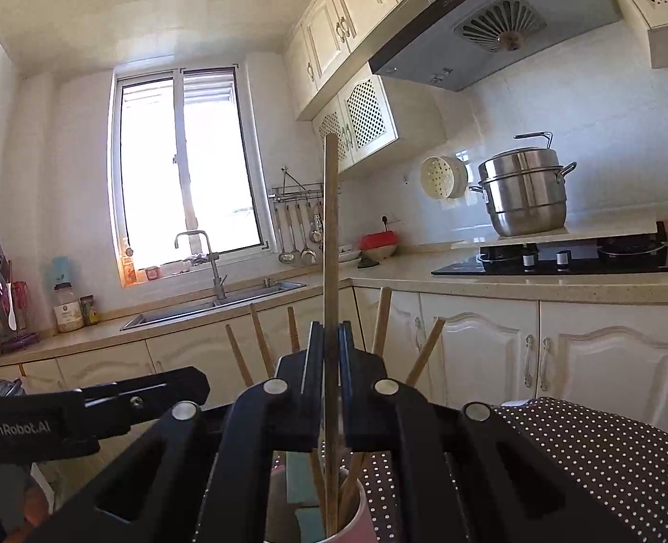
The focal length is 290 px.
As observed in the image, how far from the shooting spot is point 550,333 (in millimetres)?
505

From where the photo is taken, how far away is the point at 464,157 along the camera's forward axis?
122.2 cm

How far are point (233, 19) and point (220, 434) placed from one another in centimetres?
197.3

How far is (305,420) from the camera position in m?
0.07

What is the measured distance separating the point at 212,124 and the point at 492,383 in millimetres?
1984

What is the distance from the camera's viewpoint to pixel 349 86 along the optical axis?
1327 mm

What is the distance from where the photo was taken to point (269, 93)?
5.406ft

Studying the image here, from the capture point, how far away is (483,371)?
2.316 ft

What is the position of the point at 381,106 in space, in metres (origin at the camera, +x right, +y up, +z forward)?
(0.217, 0.742, 1.172)

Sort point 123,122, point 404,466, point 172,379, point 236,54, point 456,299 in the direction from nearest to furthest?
point 404,466 → point 172,379 → point 456,299 → point 123,122 → point 236,54

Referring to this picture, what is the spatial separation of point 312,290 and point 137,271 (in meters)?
1.02

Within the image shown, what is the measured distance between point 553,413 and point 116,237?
6.016 feet

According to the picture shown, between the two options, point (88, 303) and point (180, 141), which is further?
point (180, 141)

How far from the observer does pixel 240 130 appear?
1687mm

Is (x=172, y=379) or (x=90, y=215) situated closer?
(x=172, y=379)

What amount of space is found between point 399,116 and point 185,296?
1393 mm

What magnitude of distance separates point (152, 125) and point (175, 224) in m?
0.69

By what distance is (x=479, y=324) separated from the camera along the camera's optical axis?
697 millimetres

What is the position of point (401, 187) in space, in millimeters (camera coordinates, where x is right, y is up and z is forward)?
(405, 496, 1673)

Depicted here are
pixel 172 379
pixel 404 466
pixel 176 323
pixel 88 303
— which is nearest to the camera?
pixel 404 466

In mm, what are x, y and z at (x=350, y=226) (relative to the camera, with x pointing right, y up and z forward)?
(105, 287, 1882)

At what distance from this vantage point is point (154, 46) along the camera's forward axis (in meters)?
1.14

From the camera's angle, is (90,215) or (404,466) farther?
(90,215)
